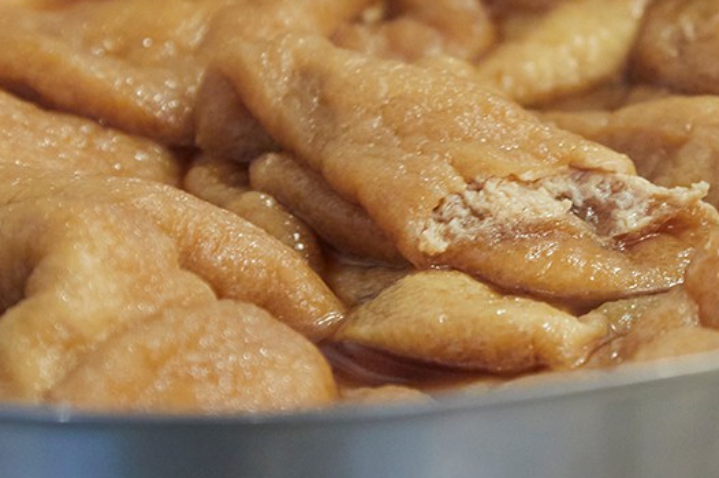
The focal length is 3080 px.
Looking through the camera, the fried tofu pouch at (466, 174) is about 445 millimeters away.
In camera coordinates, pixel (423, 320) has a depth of 424 millimeters.
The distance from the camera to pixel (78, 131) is 479 millimeters.
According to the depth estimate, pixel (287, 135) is 463 millimeters from the camera.
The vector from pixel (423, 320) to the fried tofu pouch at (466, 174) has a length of 29 millimeters.
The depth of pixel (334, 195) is 455 millimeters.
